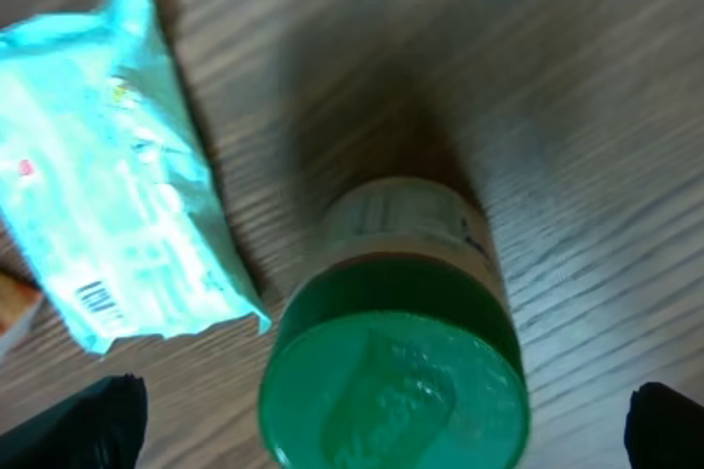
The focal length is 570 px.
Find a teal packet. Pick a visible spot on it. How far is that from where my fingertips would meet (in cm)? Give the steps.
Where the fingertips would meet: at (383, 409), depth ≈ 9.5 cm
Teal packet: at (54, 92), depth ≈ 16.4 cm
Forward = object depth - fingertip depth = 16.4 - 9.5 = 6.9 cm
Right of the fingertips ≈ -9.7 cm
Down from the fingertips ≈ -6.7 cm
Straight-line distance = sqrt(forward^2 + right^2 + down^2) = sqrt(6.9^2 + (-9.7)^2 + (-6.7)^2) = 13.7 cm
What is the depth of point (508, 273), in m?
0.211
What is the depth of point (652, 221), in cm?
19.9
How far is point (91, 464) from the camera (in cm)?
8.1
